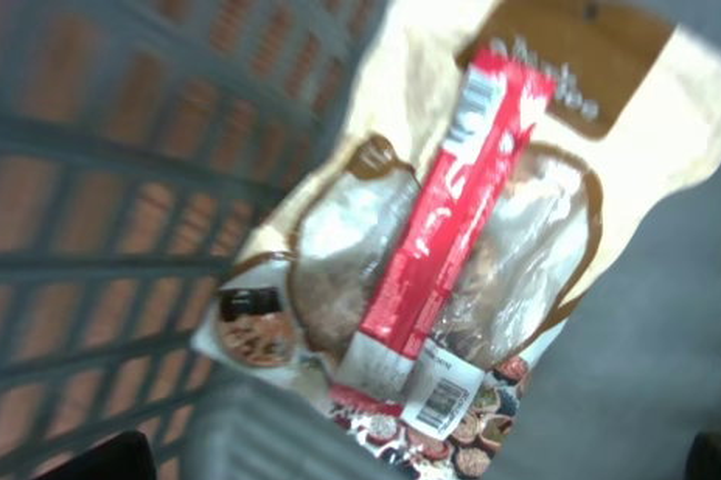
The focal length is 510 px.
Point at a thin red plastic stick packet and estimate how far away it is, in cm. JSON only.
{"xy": [507, 92], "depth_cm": 19.9}
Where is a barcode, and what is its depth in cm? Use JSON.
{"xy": [448, 396], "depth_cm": 22.2}
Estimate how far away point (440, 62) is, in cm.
21.5
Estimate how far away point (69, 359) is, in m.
0.168
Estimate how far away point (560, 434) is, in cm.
24.0
